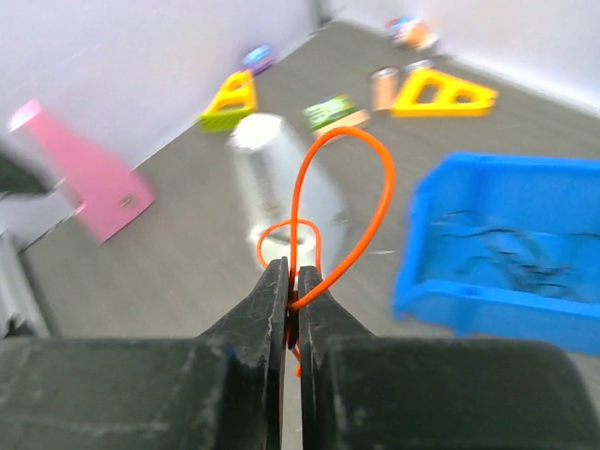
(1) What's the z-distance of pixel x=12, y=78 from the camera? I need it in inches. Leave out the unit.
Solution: 22.4
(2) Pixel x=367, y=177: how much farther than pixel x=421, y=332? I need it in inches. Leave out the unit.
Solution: 5.2
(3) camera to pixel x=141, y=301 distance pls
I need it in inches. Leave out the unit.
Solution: 20.9
